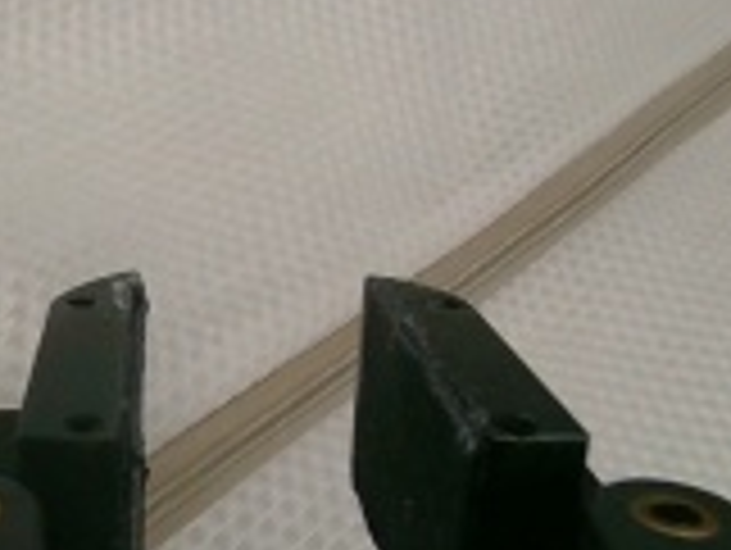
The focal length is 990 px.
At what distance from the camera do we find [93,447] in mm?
73

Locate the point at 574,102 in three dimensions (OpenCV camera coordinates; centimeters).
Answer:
(4.7, -4.0, 25.1)

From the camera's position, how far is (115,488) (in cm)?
7.4

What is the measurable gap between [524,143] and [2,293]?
130mm

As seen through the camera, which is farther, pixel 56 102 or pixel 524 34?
pixel 524 34

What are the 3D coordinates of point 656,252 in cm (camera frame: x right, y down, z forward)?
(6.3, -0.4, 24.2)

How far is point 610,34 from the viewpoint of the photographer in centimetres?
27.0

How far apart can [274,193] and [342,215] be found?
15 millimetres

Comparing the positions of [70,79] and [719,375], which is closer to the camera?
[70,79]

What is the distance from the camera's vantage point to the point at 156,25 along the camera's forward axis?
0.195m

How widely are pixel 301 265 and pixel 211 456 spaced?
0.043 m

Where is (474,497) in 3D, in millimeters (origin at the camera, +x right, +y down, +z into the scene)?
(8, 17, 78)

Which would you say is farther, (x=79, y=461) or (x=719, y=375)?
(x=719, y=375)

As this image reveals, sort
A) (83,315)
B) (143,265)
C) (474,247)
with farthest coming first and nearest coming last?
(474,247) → (143,265) → (83,315)

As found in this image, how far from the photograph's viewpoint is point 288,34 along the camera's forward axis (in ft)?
0.697

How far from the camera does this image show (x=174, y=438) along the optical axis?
0.521 feet

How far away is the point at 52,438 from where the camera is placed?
0.240ft

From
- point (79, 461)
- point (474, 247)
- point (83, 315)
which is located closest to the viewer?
point (79, 461)

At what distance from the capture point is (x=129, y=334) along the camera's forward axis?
9.3 centimetres

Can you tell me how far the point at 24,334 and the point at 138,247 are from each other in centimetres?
3.0

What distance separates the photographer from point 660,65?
275mm

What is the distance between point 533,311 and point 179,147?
8.2cm

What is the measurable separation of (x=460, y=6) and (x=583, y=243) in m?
0.063
